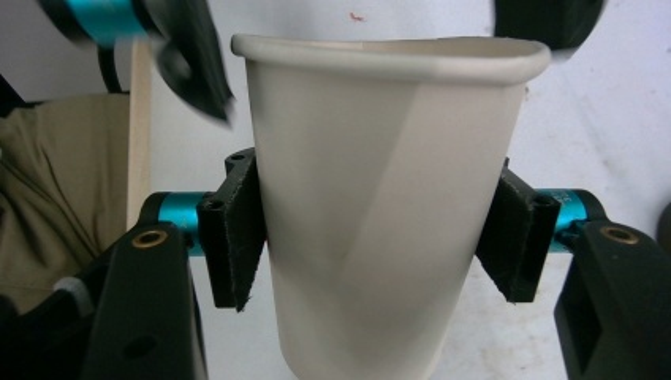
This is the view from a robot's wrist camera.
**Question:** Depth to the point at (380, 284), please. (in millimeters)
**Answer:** 77

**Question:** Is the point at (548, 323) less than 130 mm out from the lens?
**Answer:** no

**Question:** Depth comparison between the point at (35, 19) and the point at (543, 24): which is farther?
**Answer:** point at (35, 19)

